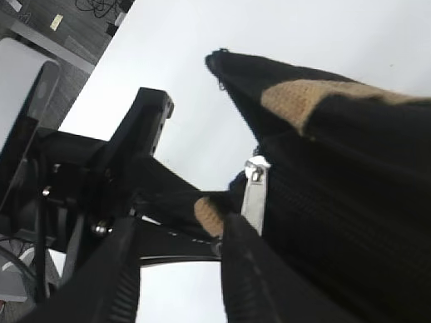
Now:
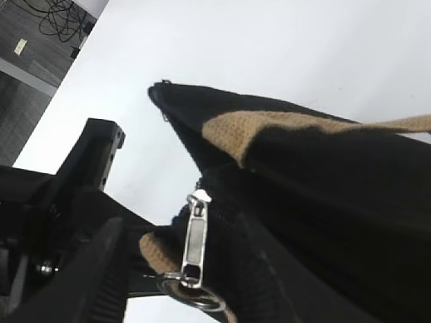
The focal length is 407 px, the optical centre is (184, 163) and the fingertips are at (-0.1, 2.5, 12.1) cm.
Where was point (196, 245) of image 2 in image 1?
[255, 208]
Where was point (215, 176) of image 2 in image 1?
[274, 144]
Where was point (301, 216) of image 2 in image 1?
[361, 184]
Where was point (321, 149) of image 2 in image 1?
[385, 119]
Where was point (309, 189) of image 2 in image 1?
[371, 157]
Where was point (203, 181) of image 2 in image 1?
[261, 148]
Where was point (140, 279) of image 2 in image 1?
[189, 244]
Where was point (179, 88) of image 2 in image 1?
[236, 57]
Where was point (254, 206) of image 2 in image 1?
[313, 172]
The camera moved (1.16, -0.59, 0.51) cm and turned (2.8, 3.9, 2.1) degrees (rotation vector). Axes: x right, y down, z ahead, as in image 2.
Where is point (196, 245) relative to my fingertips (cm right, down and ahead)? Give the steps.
In image 1: (255, 208)
Lens distortion: small
With the camera's turn undone = (255, 208) rotated by (-2.8, -3.9, -2.1) degrees = (229, 226)
Shift in x = 229 - 196 = 33 px
Pixels from centre = 229 - 184 = 45 px
Depth = (focal length * move right - pixels from centre * move ahead) / shift = (407 * 1.16 - 45 * 0.51) / 33 = (472.12 - 22.95) / 33 = 449.17 / 33 = 13.6 cm
Right of the camera = (x - centre x) * depth / focal length = (196 - 184) * 13.6 / 407 = 0.4 cm
Down from the camera = (y - centre y) * depth / focal length = (245 - 163) * 13.6 / 407 = 2.7 cm
Offset = (right, down, depth) - fingertips = (0.4, 2.7, 13.6) - (-0.1, 2.5, 12.1) = (0.5, 0.2, 1.5) cm
If I closed now, would that point be between the fingertips? maybe
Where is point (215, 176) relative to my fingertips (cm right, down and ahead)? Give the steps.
In image 1: (274, 144)
Lens distortion: small
With the camera's turn undone = (274, 144) rotated by (-2.8, -3.9, -2.1) degrees = (245, 161)
Shift in x = 245 - 215 = 30 px
Pixels from centre = 245 - 184 = 61 px
Depth = (focal length * move right - pixels from centre * move ahead) / shift = (407 * 1.16 - 61 * 0.51) / 30 = (472.12 - 31.11) / 30 = 441.01 / 30 = 14.7 cm
Right of the camera = (x - centre x) * depth / focal length = (215 - 184) * 14.7 / 407 = 1.1 cm
Down from the camera = (y - centre y) * depth / focal length = (176 - 163) * 14.7 / 407 = 0.5 cm
Offset = (right, down, depth) - fingertips = (1.1, 0.5, 14.7) - (-0.1, 2.5, 12.1) = (1.2, -2.0, 2.6) cm
If I closed now, would that point be between the fingertips? no
